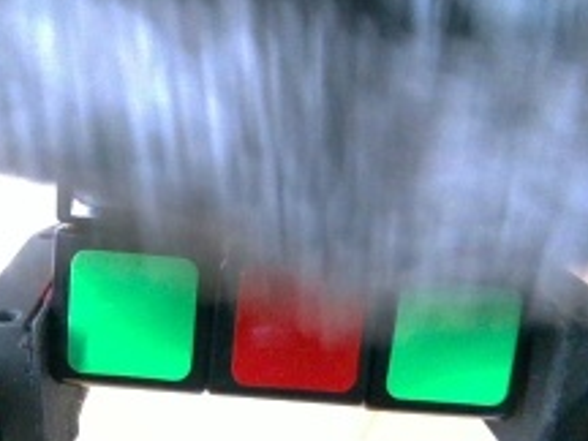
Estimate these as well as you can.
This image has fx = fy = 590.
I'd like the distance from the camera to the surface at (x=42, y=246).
I'd say 3.5 in.
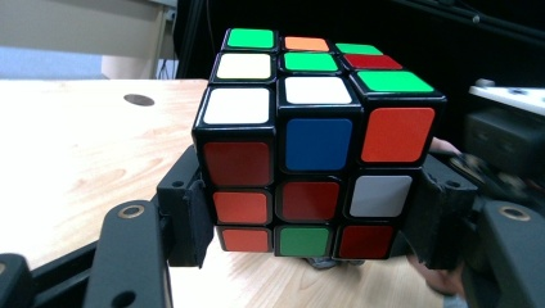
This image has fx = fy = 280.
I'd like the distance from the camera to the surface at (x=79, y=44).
I'd say 53.5 in.
